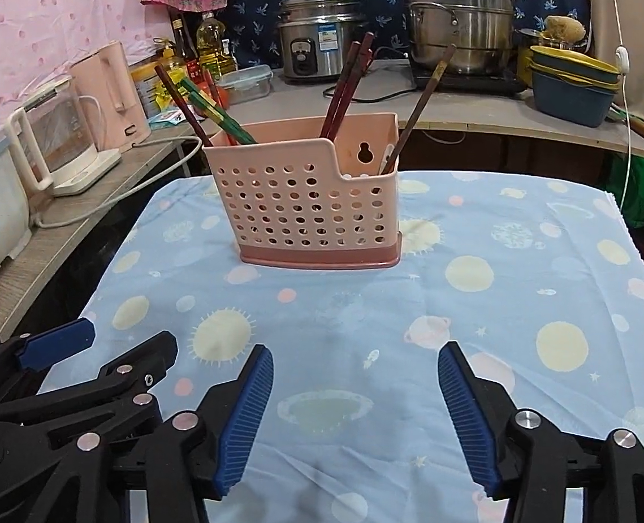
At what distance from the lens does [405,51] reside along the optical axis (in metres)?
1.041

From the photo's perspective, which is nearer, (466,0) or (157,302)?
(157,302)

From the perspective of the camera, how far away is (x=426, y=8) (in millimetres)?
613

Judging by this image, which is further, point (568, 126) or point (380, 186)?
point (568, 126)

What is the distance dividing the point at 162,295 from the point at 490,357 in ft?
1.160

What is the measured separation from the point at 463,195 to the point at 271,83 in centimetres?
78.5

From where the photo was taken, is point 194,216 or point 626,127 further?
point 626,127

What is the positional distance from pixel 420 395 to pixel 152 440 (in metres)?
0.222

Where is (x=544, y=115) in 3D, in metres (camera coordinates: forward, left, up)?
(0.603, -0.475, 0.325)

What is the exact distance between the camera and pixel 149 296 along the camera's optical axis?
0.387m

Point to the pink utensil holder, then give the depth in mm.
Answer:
[314,208], 332 mm

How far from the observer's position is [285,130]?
345 mm

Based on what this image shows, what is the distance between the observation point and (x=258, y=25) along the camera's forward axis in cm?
104.4

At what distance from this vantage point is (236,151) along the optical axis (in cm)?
30.7

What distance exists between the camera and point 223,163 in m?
0.323

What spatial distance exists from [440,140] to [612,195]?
1.245 feet

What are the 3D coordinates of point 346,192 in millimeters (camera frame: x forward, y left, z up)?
(312, -22, 62)

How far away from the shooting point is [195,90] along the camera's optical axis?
260 millimetres
